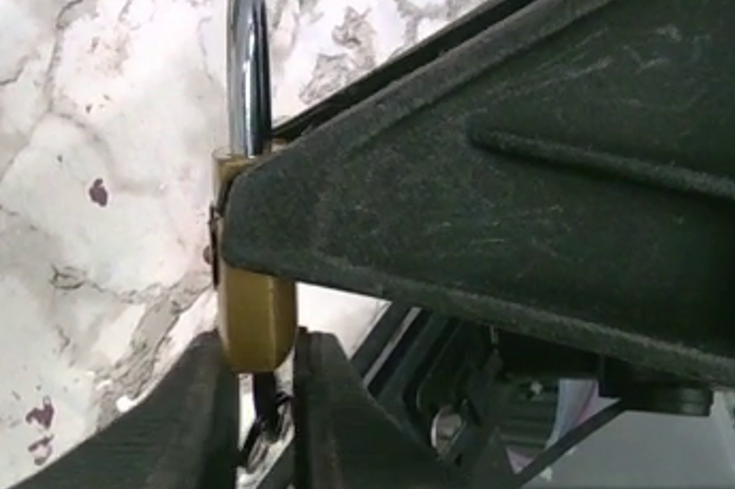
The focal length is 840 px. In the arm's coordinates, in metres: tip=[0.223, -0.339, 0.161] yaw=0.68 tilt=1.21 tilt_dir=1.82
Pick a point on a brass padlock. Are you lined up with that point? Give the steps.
Brass padlock: pixel (259, 314)
Where the gripper would land if lowered straight down: (268, 351)
Gap right in the picture ≈ -0.022 m
Gap up in the picture ≈ 0.005 m
Picture right, in the arm's axes = (cos(yaw), sin(yaw)) = (cos(0.68), sin(0.68)) = (0.778, 0.629)
Picture up, in the arm's axes = (-sin(yaw), cos(yaw)) = (-0.629, 0.778)
Move = gap right × picture right + gap up × picture up = -0.022 × (0.778, 0.629) + 0.005 × (-0.629, 0.778) = (-0.020, -0.010) m
Target = tip + move = (0.223, -0.339) + (-0.020, -0.010) = (0.203, -0.349) m
Distance to move = √((-0.020)² + (-0.010)²) = 0.022 m
Lined up (within 0.02 m)? 0.022 ≥ 0.02, so no
